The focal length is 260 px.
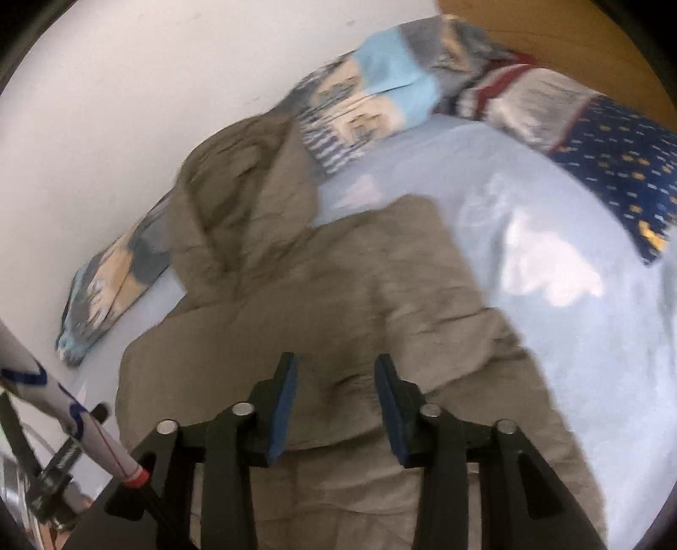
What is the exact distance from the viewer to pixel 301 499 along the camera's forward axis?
15.5cm

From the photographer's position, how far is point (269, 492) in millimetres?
166

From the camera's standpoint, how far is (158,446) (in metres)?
0.053

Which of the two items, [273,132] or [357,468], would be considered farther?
[273,132]

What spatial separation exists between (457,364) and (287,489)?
0.165m

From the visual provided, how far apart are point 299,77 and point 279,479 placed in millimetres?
1062

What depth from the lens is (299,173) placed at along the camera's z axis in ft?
1.191

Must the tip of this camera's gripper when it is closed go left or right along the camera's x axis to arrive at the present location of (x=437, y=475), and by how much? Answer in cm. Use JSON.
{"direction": "right", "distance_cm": 2.4}

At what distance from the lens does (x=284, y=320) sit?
23.1 cm

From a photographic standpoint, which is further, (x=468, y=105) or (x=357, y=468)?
(x=468, y=105)

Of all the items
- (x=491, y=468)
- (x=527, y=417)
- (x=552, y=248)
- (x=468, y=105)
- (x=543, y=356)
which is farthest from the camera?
(x=468, y=105)

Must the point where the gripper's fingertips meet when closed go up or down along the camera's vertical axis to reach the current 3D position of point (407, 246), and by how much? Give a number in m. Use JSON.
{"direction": "up", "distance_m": 0.078}

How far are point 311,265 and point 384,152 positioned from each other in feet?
1.099

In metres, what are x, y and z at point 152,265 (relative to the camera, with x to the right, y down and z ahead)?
(-0.491, -0.071, 0.583)

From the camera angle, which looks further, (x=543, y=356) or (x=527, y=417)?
(x=543, y=356)

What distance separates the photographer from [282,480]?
171mm

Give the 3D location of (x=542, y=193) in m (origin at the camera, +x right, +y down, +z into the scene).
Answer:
(0.276, -0.129, 0.244)

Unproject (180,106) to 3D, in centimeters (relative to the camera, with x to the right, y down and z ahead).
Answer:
(-56.5, -68.1, 65.1)

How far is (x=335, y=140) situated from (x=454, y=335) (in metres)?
0.428

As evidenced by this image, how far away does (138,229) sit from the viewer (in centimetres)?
53.6

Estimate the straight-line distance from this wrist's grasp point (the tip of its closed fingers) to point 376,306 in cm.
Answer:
9.2

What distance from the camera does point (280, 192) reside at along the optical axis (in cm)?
35.8

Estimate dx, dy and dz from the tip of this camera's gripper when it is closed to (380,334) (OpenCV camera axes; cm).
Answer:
(3.4, -0.3, 6.7)

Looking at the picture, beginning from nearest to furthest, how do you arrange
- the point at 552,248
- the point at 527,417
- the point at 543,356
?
the point at 527,417 → the point at 543,356 → the point at 552,248

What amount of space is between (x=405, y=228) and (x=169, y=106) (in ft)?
3.291

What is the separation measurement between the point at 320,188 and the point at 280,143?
0.408 feet

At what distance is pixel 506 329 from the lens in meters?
0.181
